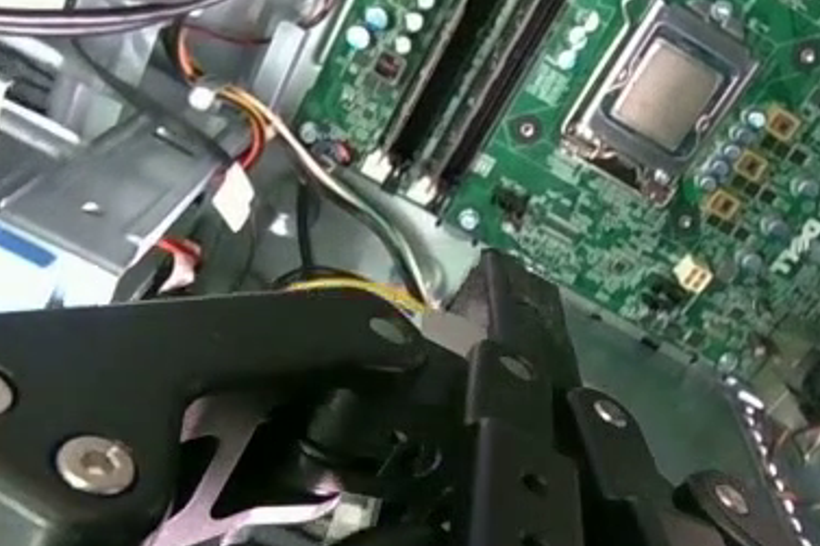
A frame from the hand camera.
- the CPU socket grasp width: 1.9in.
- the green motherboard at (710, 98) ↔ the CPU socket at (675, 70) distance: 0.7in.
